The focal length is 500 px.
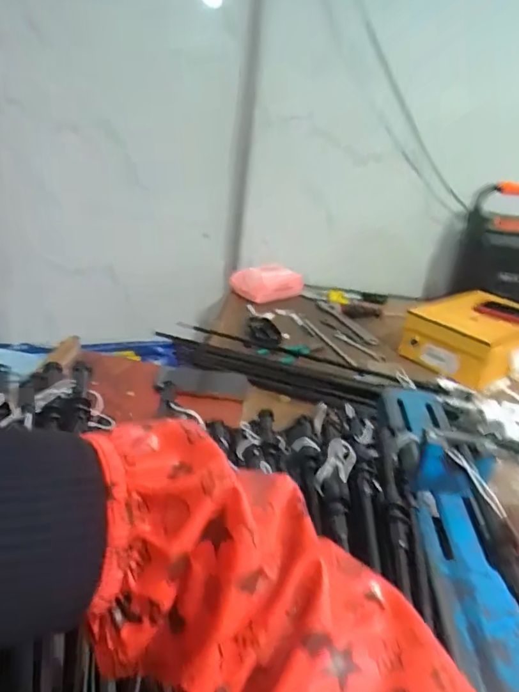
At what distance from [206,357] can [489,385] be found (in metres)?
0.574

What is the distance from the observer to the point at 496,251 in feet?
4.173

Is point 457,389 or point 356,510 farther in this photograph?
point 457,389

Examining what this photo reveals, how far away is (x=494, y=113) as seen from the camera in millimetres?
1414

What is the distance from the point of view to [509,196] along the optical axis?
1254 mm

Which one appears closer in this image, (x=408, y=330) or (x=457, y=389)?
(x=457, y=389)

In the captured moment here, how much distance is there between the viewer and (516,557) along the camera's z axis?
393 millimetres

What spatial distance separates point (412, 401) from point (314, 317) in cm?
59.8

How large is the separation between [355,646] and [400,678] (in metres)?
0.022

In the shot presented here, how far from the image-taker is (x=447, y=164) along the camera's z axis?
1555mm

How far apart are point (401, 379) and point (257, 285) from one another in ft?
1.758

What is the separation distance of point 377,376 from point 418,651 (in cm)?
74.2

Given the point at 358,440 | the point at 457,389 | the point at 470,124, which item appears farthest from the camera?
the point at 470,124

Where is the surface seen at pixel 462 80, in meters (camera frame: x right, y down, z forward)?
(0.545, -0.712, 1.346)

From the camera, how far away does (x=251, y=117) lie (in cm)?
150.2

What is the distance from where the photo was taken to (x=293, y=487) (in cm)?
26.1

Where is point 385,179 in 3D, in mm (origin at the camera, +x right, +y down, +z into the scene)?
(389, -514, 1545)

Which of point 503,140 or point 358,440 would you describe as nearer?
point 358,440

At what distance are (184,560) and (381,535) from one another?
0.279 metres

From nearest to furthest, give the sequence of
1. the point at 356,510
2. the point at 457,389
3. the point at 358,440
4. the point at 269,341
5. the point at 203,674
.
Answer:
the point at 203,674
the point at 356,510
the point at 358,440
the point at 457,389
the point at 269,341

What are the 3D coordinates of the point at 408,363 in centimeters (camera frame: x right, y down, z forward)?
(32.5, 3.8, 109.5)

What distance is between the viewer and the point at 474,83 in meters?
1.356

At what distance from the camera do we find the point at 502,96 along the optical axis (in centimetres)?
138.9
